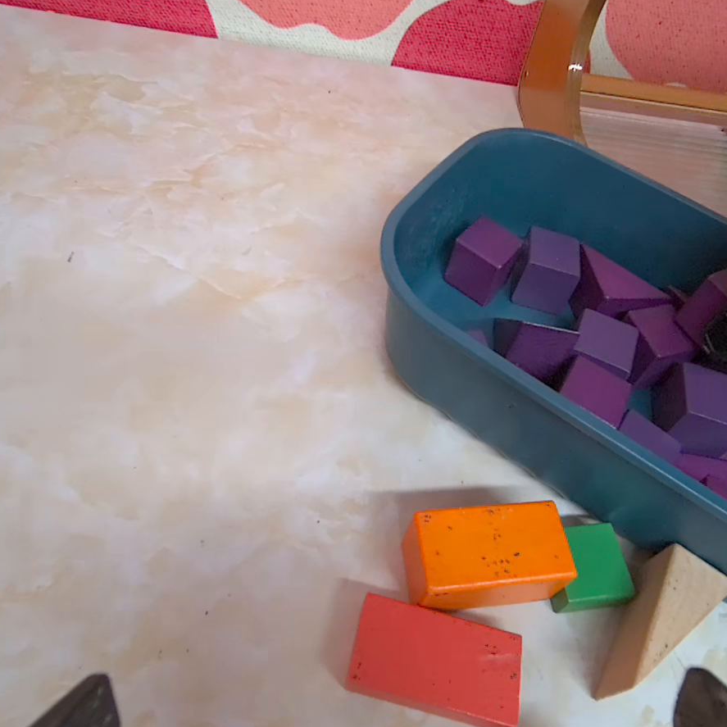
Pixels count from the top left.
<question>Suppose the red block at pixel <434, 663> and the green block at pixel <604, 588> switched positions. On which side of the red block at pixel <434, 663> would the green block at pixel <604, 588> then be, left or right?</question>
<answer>Left</answer>
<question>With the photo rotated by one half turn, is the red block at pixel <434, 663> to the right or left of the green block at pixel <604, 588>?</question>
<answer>Right</answer>
